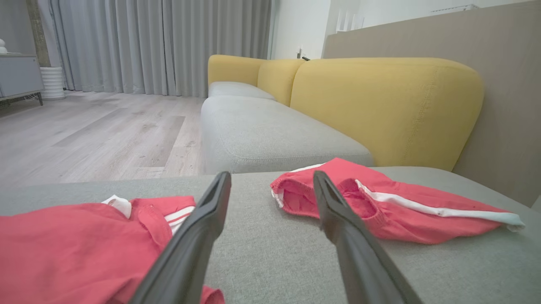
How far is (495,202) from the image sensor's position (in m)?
0.418

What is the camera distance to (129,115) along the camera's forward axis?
77.02 inches

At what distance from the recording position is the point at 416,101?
659 mm

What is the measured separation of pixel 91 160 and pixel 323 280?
4.583ft

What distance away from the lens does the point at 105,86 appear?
2.913 meters

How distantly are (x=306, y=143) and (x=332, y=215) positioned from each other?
621 millimetres

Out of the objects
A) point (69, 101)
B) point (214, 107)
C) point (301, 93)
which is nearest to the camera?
point (214, 107)

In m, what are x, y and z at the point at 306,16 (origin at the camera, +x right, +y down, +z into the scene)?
(0.357, -1.440, 2.013)

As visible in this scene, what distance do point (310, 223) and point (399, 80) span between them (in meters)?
0.700

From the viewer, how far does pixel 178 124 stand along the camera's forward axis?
6.178 feet

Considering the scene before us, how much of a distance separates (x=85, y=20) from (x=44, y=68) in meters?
0.994

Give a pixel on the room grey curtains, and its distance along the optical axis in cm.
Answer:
(161, 42), 291.1 cm

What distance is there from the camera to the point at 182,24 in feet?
9.515

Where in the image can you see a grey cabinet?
[19,76]

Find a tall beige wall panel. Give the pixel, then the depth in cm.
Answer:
(498, 84), 67.0 cm

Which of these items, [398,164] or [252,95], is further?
[252,95]

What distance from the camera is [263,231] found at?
257mm

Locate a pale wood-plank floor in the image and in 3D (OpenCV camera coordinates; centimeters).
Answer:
(93, 134), at (-127.7, -19.3, 144.7)

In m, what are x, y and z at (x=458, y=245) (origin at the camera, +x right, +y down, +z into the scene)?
(0.256, 0.114, 0.270)

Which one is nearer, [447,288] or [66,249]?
[66,249]

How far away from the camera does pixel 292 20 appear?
7.686 feet
